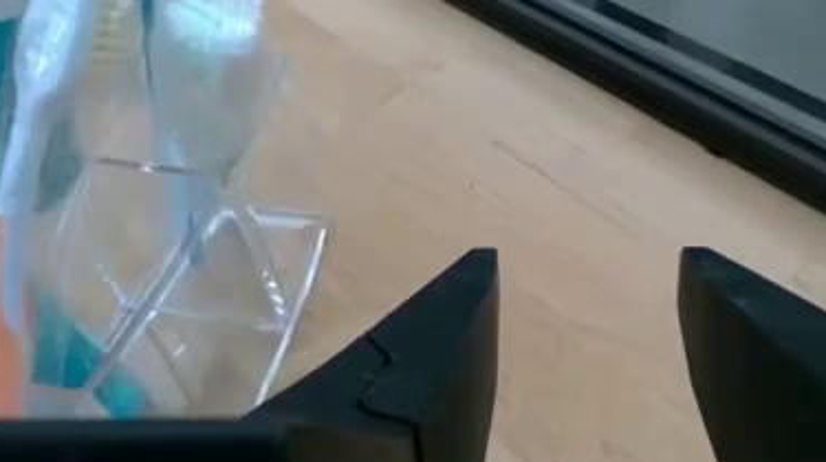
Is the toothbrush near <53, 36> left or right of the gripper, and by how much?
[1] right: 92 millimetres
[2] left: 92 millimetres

[2]

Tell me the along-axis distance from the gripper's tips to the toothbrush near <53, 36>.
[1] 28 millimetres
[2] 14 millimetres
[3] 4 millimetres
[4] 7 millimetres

[1]

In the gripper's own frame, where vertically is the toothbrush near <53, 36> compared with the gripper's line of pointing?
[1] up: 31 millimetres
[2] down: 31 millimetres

[1]

